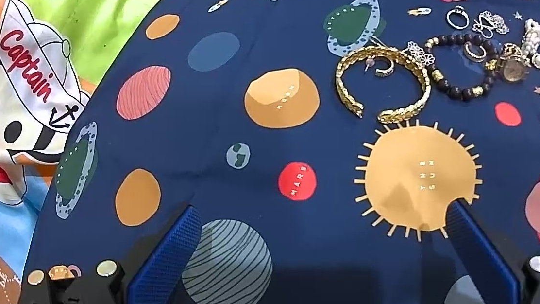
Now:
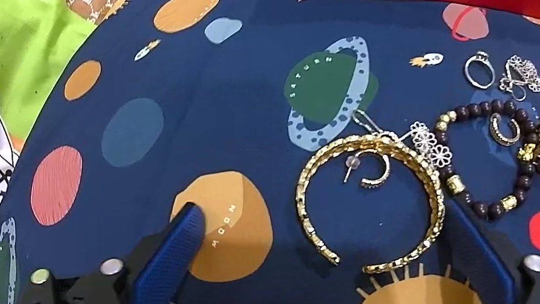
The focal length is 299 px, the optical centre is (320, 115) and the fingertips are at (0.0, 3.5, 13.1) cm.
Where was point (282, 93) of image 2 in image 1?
[323, 27]
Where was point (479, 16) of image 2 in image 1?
out of view
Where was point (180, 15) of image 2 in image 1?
out of view
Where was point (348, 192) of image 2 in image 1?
[368, 78]
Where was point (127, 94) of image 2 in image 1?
[206, 31]
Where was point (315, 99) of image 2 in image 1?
[344, 30]
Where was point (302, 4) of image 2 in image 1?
out of view
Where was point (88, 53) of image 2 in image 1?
[163, 10]
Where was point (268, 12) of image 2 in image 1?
out of view
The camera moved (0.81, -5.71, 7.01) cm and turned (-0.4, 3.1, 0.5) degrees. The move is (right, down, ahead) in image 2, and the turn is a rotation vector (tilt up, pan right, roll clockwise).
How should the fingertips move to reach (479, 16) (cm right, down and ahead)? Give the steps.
Match in image 1: out of view, so can't triangulate
Depth by eye ≈ 18.6 cm
Right of the camera ≈ 11.5 cm
Down from the camera ≈ -7.1 cm
Offset = (right, down, depth) - fingertips = (11.5, -7.1, 18.6) - (0.0, 3.5, 13.1) = (11.5, -10.6, 5.5) cm
Between the fingers? no
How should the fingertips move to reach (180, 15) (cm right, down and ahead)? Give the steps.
Match in image 1: out of view, so can't triangulate
Depth by eye ≈ 19.2 cm
Right of the camera ≈ -10.2 cm
Down from the camera ≈ -7.3 cm
Offset = (right, down, depth) - fingertips = (-10.2, -7.3, 19.2) - (0.0, 3.5, 13.1) = (-10.2, -10.8, 6.1) cm
Between the fingers? no
